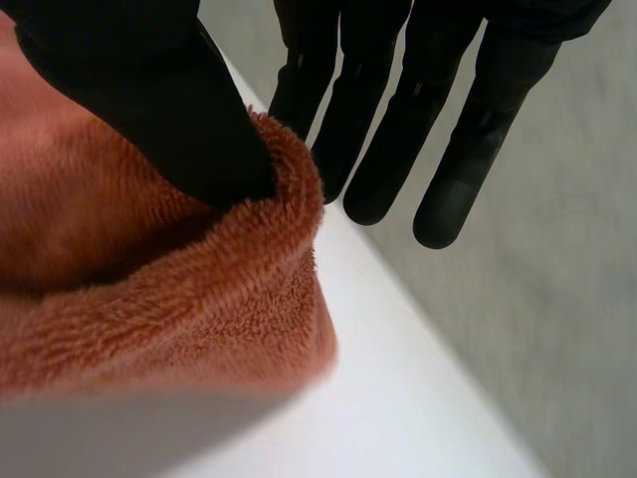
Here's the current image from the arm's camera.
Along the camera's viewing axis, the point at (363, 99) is 5.5 in out.
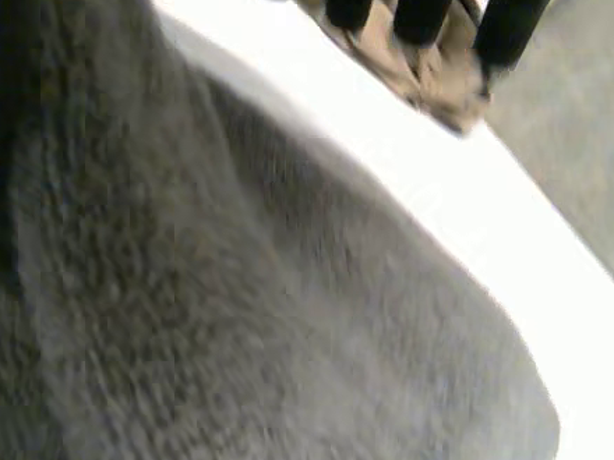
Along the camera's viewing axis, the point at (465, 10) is 23.6 in out.
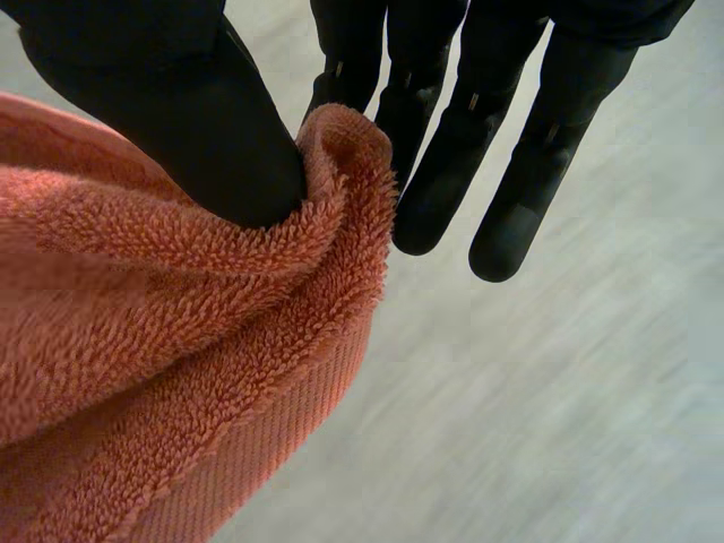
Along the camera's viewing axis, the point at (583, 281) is 25.2 in out.
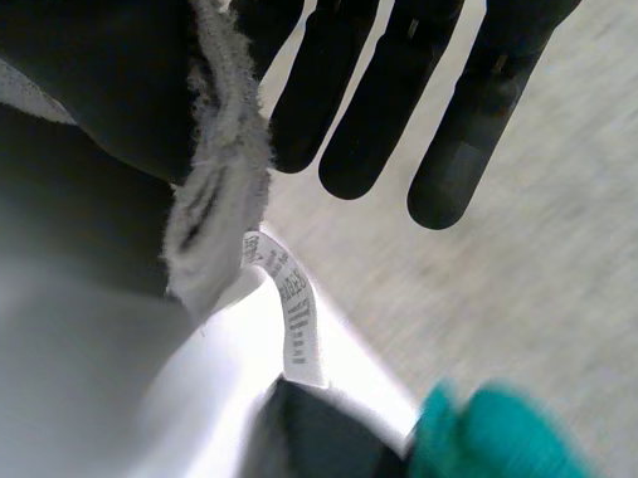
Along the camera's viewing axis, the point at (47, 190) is 10.7 in out.
